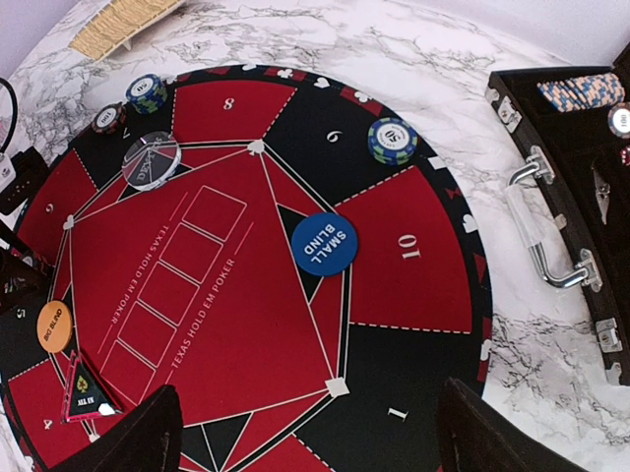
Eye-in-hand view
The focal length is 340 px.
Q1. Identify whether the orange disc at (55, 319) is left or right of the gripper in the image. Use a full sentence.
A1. From the hand's current position, the orange disc at (55, 319) is to the left.

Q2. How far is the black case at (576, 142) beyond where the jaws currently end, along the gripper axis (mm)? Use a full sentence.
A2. The gripper's remaining advance to be level with the black case at (576, 142) is 191 mm.

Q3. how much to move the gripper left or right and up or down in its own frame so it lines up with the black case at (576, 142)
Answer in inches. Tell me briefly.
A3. Shift 9.9 in to the right and 2.3 in up.

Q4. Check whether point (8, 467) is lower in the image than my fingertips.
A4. Yes.

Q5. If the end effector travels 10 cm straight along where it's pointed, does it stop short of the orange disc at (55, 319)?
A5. Yes.

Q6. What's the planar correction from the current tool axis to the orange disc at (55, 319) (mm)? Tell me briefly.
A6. You'd move 229 mm to the left and 89 mm down.

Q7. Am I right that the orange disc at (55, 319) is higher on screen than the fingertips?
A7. Yes.

